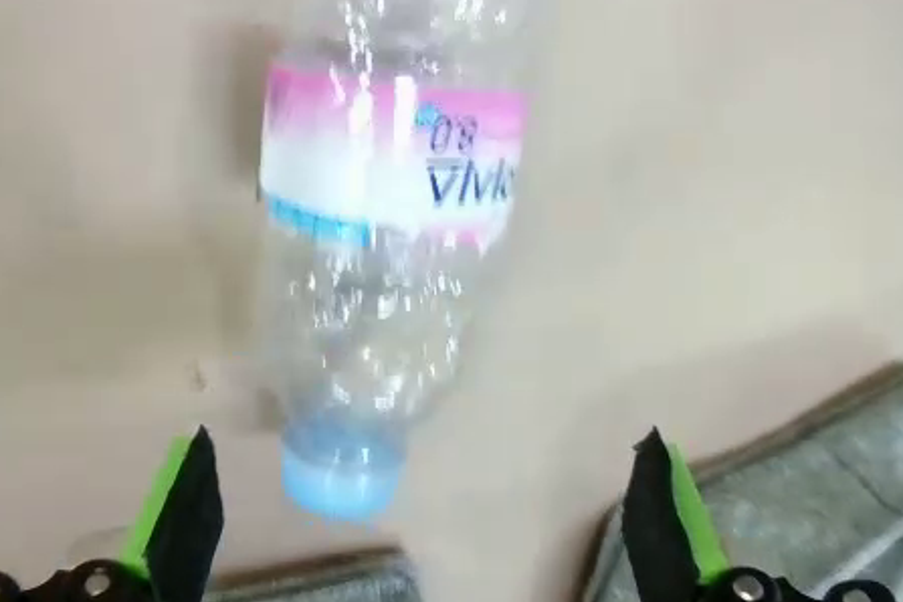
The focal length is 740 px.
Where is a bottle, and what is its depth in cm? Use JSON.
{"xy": [388, 164], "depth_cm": 14.1}
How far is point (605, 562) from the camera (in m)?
0.289
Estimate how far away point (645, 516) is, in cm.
12.4
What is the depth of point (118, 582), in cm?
9.6
